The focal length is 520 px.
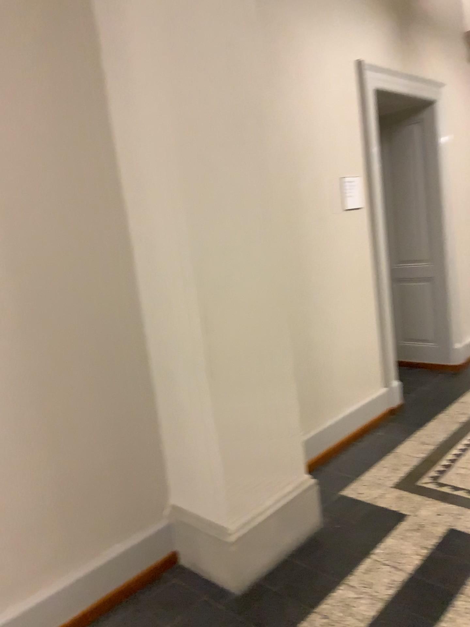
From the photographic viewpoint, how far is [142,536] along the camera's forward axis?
2.25 metres

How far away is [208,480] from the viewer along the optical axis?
2230 millimetres

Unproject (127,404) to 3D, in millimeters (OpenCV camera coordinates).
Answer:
(-453, 414, 2207)

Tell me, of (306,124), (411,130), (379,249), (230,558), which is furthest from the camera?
(411,130)

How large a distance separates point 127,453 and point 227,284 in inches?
33.2

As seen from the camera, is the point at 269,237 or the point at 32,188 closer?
the point at 32,188

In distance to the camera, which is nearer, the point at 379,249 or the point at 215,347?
the point at 215,347

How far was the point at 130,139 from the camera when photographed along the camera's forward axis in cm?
214

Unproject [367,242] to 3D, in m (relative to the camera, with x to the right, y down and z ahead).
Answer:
(0.91, -0.44, 3.54)

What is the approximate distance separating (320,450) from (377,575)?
1063 mm

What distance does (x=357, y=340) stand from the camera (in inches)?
137

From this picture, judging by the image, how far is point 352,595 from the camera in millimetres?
2039

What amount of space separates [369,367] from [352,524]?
1.32 metres

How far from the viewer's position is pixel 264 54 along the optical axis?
222 centimetres

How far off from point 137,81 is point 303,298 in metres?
1.36

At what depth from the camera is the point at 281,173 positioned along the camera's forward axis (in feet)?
7.52

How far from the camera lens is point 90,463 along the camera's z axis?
2.08 m

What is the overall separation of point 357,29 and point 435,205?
1717 millimetres

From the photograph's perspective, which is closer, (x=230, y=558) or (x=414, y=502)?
(x=230, y=558)

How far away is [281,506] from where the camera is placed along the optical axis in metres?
2.29

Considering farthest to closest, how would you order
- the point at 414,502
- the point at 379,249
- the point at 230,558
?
1. the point at 379,249
2. the point at 414,502
3. the point at 230,558

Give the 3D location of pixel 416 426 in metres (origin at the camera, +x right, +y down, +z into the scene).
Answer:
(1.23, 0.81, 3.51)

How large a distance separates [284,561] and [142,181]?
5.72ft
